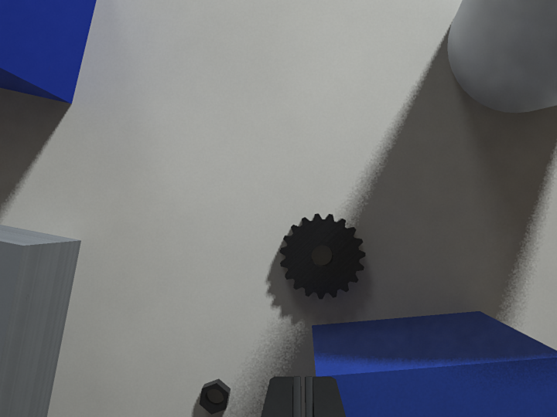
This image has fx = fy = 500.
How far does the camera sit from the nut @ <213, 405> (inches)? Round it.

7 inches

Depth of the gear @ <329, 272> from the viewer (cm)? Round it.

17 centimetres

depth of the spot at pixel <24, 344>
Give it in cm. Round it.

16 centimetres

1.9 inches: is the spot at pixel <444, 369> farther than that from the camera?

Yes

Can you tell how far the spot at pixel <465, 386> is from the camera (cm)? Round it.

12 centimetres

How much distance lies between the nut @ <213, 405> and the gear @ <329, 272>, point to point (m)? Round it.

0.06 metres

